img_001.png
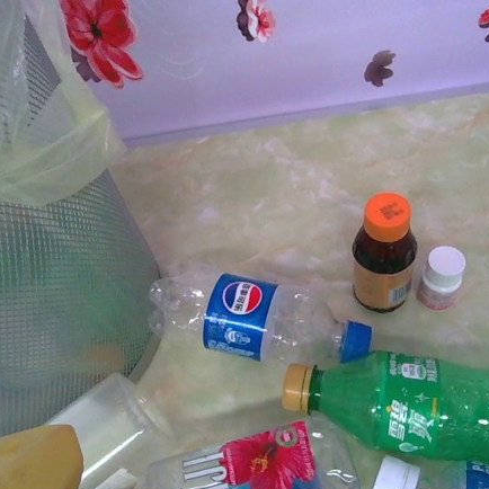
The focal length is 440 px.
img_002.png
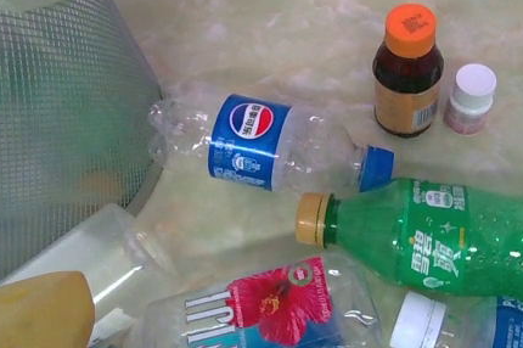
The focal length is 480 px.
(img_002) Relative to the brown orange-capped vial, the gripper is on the left.
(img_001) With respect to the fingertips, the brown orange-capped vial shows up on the right side of the frame.
